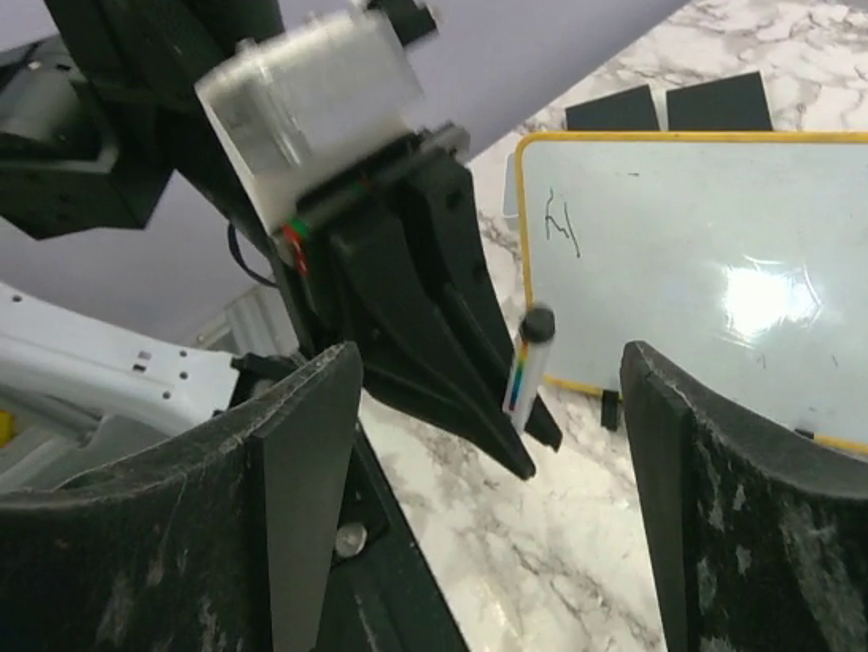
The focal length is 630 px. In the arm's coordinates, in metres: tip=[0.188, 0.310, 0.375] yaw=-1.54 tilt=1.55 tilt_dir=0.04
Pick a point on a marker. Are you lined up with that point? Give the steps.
Marker: at (534, 337)
Where the gripper would land if lowered vertically: (690, 623)
Error right in the picture ≈ 0.005 m (measured parallel to the ground, though from here the point appears left of the landing spot)
Error up in the picture ≈ 0.018 m
Picture right, in the arm's axes = (cos(yaw), sin(yaw)) = (cos(-1.54), sin(-1.54)) = (0.031, -1.000)
Picture up, in the arm's axes = (-sin(yaw), cos(yaw)) = (1.000, 0.031)
Move = error right × picture right + error up × picture up = 0.005 × (0.031, -1.000) + 0.018 × (1.000, 0.031) = (0.018, -0.004) m
Target = tip + move = (0.188, 0.310) + (0.018, -0.004) = (0.206, 0.306) m
Distance to move = √(0.018² + (-0.004)²) = 0.018 m
Lined up (within 0.02 m)? 0.018 < 0.02, so yes
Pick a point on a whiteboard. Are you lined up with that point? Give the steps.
Whiteboard: at (800, 269)
Where the gripper would land if lowered vertically: (690, 623)
Error right in the picture ≈ 0.117 m
Error up in the picture ≈ 0.172 m
Picture right, in the arm's axes = (cos(yaw), sin(yaw)) = (cos(-1.54), sin(-1.54)) = (0.031, -1.000)
Picture up, in the arm's axes = (-sin(yaw), cos(yaw)) = (1.000, 0.031)
Move = error right × picture right + error up × picture up = 0.117 × (0.031, -1.000) + 0.172 × (1.000, 0.031) = (0.176, -0.112) m
Target = tip + move = (0.188, 0.310) + (0.176, -0.112) = (0.364, 0.198) m
Distance to move = √(0.176² + (-0.112)²) = 0.209 m
Lined up (within 0.02 m)? 0.209 ≥ 0.02, so no
